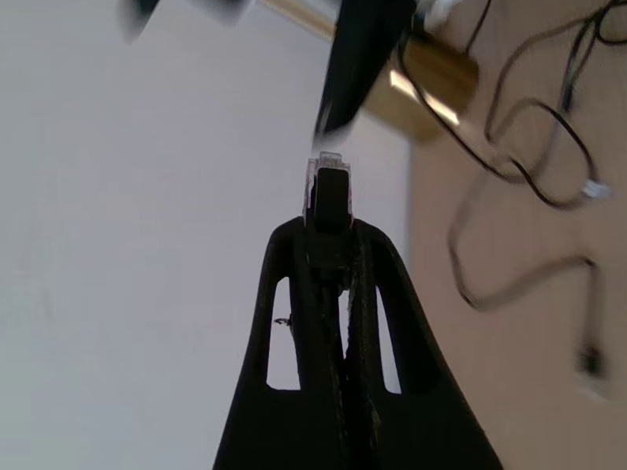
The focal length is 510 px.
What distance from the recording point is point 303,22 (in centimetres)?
59.8

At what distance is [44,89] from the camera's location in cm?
44.7

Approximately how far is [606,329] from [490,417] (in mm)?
119

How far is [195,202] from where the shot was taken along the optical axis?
0.483 m

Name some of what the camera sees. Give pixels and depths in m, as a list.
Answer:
- plug [591, 362]: 0.369 m

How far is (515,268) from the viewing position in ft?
1.531

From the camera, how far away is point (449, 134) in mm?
635

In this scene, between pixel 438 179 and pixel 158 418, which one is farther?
pixel 438 179

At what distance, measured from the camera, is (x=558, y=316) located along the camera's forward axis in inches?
16.08

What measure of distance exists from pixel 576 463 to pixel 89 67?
52.0 cm

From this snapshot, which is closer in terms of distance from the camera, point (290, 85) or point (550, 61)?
point (550, 61)

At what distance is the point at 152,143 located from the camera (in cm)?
48.6

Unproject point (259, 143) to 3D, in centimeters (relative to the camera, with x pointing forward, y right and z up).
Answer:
(56.0, -6.0, 9.8)

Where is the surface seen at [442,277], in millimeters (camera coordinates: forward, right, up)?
(550, 135, -45)

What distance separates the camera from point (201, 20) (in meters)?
0.594

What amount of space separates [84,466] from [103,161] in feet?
0.830

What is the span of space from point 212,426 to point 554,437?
256 mm
